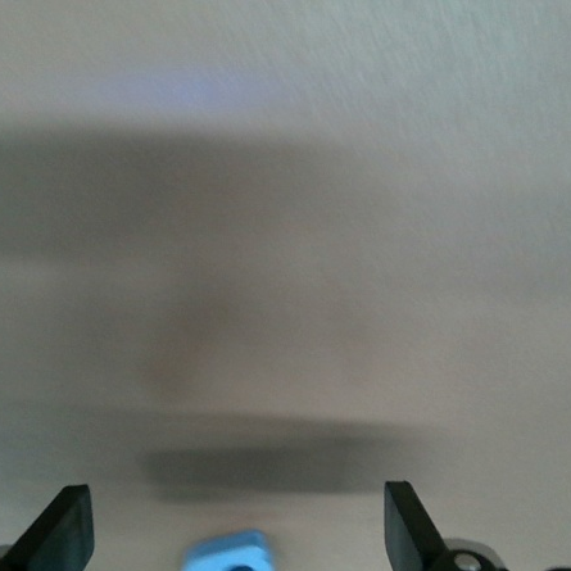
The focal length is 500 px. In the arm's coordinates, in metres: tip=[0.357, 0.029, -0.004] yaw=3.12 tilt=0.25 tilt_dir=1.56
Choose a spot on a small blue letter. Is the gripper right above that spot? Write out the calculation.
Small blue letter: at (231, 567)
Spot straight below the gripper: (240, 477)
Offset right in the image ≈ -0.004 m
Offset up in the image ≈ -0.038 m
Image right, in the arm's axes = (cos(yaw), sin(yaw)) = (cos(3.12), sin(3.12)) = (-1.000, 0.022)
Image up, in the arm's axes = (-sin(yaw), cos(yaw)) = (-0.022, -1.000)
Move = offset right × image right + offset up × image up = -0.004 × (-1.000, 0.022) + (-0.038) × (-0.022, -1.000) = (0.005, 0.038) m
Target = tip + move = (0.357, 0.029) + (0.005, 0.038) = (0.362, 0.067) m
Length of the move = √(0.005² + 0.038²) = 0.038 m
Lined up (within 0.02 m)? 0.038 ≥ 0.02, so no
